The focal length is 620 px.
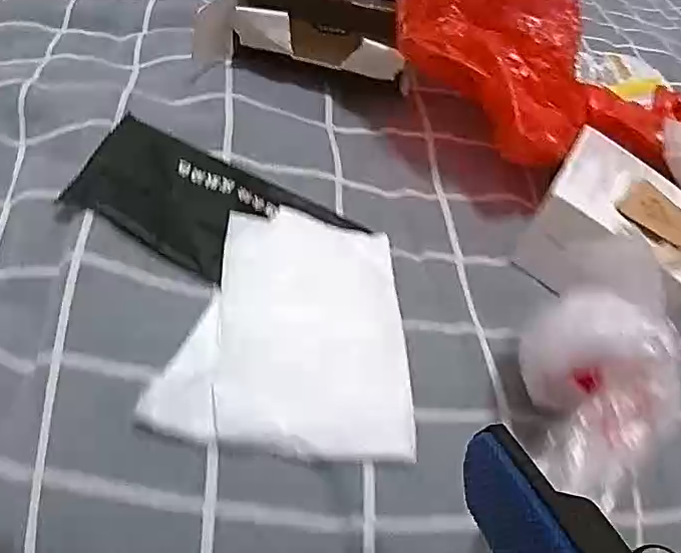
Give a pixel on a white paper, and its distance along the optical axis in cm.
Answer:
(304, 339), 19.7 cm

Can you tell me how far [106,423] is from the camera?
0.542 feet

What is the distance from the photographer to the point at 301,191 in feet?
0.83

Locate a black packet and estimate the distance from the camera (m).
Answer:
(184, 199), 0.223 m

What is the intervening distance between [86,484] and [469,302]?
0.15 m

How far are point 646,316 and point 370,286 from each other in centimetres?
9.9

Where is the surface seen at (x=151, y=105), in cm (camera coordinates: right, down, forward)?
(-8.3, -7.8, 26.1)

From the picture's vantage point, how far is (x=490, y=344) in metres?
0.22

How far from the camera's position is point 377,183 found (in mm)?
266

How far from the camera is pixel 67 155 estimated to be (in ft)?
0.77

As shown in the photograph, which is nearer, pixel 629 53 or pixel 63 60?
pixel 63 60

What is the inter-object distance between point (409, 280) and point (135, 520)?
0.432 feet

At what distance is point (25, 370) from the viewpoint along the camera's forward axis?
172 millimetres

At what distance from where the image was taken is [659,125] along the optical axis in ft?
0.91

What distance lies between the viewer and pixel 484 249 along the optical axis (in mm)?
253

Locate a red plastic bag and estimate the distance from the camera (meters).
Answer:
(494, 38), 0.253 meters

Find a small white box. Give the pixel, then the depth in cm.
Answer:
[615,219], 21.7 cm

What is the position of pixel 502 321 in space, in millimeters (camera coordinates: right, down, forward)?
(62, 17, 227)

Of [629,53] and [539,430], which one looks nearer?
[539,430]

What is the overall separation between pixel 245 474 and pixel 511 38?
0.697ft

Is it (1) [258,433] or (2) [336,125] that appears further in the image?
(2) [336,125]
